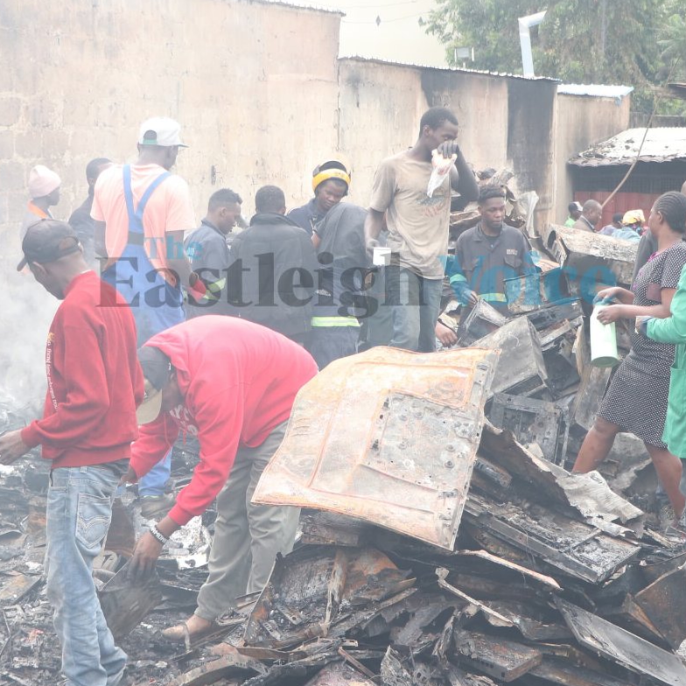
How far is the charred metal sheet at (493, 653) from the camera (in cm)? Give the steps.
Opposite edges: (454, 639), (541, 661)
Physical size: about 34.0 cm
Size in pixels = sqrt((541 - 454)^2 + (661 - 639)^2) = 90 px
Focal length: about 1070 px
Depth = focal length * physical size / size in pixels = 1070 * 34.0 / 90 = 404.2 cm
